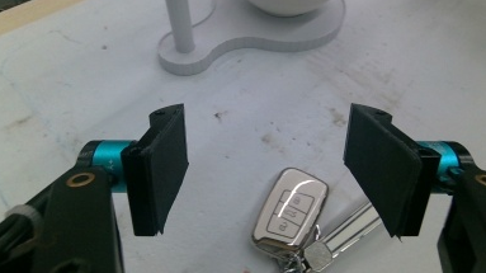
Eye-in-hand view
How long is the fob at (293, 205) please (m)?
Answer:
Best guess, 0.064 m.
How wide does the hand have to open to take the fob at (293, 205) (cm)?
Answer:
Probably around 3.6 cm.
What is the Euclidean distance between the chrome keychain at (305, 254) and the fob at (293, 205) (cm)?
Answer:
3.3 cm or so.
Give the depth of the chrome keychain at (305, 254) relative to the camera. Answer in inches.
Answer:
7.1 in or so.
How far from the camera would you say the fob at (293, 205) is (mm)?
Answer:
About 198 mm.
